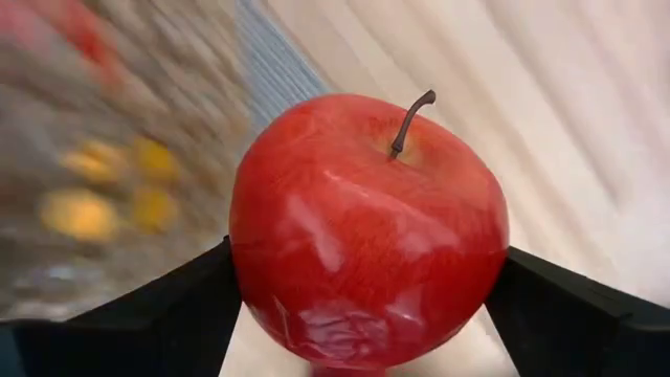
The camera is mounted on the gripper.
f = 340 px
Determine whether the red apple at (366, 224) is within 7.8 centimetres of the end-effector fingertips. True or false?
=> true
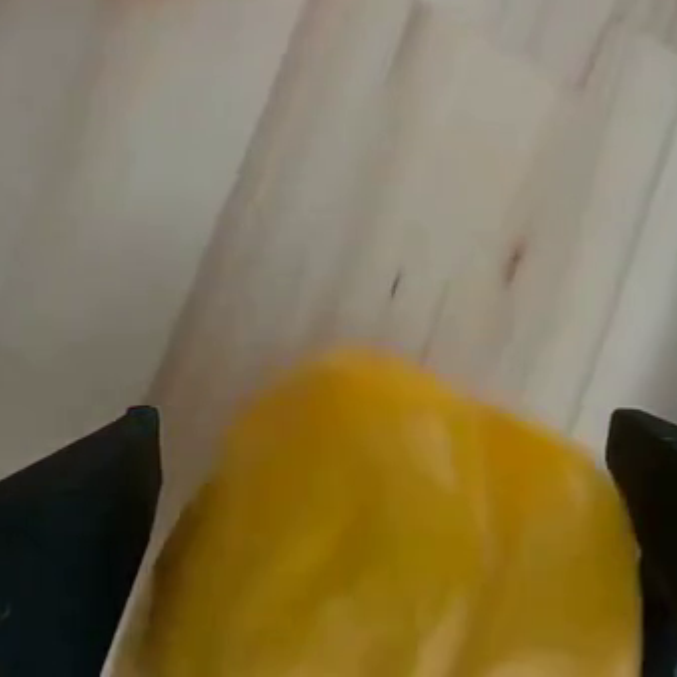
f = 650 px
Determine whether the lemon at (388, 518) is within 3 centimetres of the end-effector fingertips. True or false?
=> true
